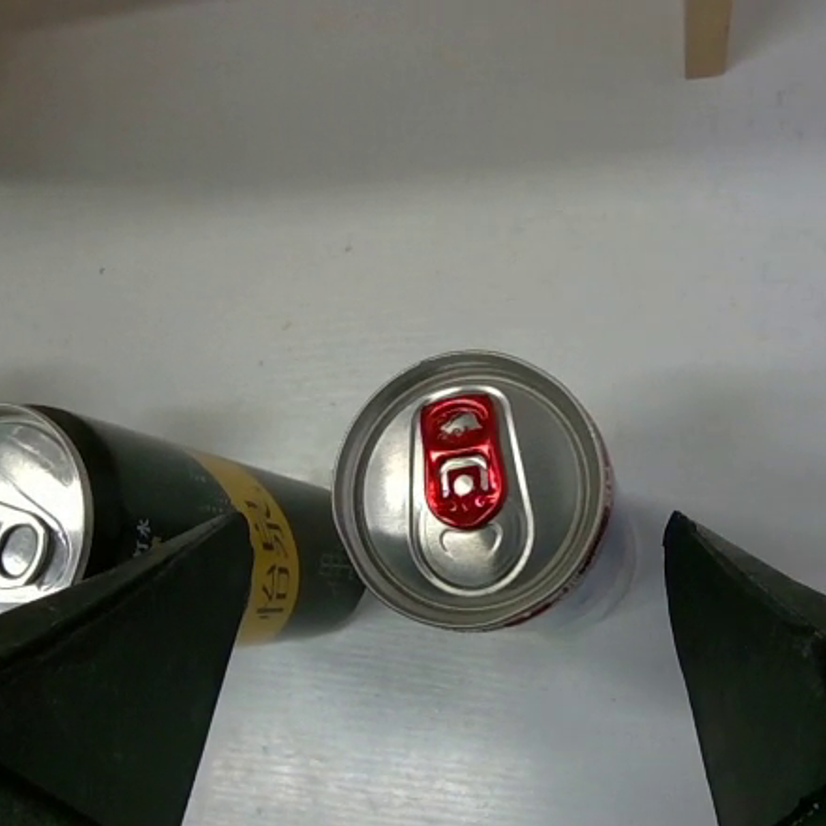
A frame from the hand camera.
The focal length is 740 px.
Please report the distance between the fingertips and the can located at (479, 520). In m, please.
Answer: 0.021 metres.
